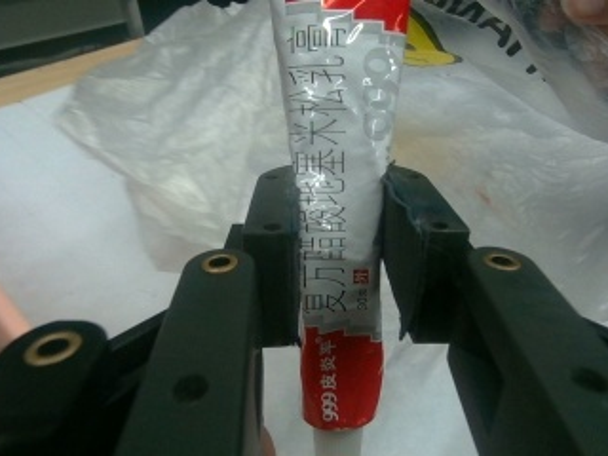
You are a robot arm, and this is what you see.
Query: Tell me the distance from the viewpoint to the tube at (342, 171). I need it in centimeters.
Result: ~9.2 cm
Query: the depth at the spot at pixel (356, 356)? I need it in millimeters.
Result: ~99 mm
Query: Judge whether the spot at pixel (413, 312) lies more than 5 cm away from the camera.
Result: Yes
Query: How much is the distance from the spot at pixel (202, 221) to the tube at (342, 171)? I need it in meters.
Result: ~0.208 m
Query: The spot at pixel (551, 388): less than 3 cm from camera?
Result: No
